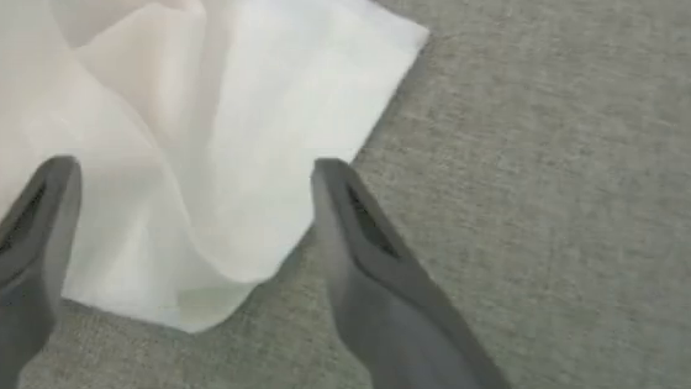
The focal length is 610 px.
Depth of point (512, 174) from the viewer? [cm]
14.5 cm
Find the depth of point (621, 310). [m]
0.138 m
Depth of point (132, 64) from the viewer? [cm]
13.5 cm
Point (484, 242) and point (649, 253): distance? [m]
0.033 m
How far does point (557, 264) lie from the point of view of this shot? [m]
0.140 m
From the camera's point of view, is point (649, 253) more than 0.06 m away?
Yes
